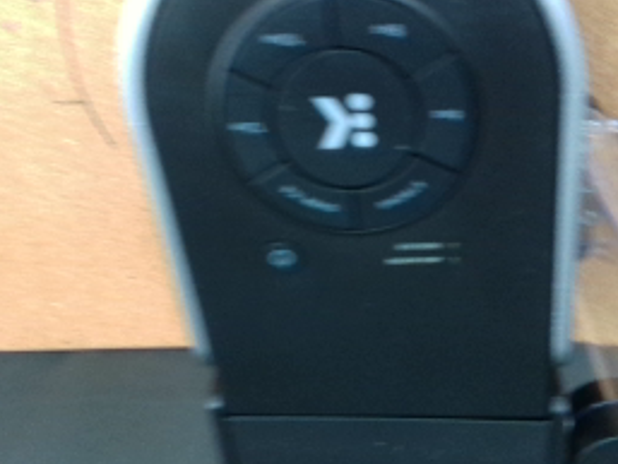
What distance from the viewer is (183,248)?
0.724ft

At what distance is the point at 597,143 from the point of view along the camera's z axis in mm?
336

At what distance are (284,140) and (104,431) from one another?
444 millimetres

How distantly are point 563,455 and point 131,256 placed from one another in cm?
43.0

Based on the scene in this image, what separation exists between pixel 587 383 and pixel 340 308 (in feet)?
0.34

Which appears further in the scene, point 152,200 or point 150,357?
point 150,357

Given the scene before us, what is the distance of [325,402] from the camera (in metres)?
0.25

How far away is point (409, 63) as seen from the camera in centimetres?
18.1

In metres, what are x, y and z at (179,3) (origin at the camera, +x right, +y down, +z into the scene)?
(-0.032, -0.056, 0.180)

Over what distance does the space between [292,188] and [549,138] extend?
0.226 ft

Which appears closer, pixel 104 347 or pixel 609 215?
pixel 609 215

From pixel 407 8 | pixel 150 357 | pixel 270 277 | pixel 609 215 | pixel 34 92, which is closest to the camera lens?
pixel 407 8

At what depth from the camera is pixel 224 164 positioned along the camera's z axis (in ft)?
0.67

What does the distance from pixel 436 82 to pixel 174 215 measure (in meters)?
0.08

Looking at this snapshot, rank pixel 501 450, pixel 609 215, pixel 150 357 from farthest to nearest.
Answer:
pixel 150 357
pixel 609 215
pixel 501 450

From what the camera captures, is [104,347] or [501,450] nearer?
[501,450]

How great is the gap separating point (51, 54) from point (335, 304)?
1.250 ft

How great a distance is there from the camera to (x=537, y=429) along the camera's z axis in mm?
242

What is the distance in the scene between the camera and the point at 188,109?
195mm

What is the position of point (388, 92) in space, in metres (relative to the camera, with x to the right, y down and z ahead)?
(0.020, -0.035, 0.186)

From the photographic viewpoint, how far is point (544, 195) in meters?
0.20

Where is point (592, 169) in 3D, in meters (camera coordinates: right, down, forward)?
(0.122, -0.027, 0.318)

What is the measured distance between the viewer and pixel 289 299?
22.6 centimetres
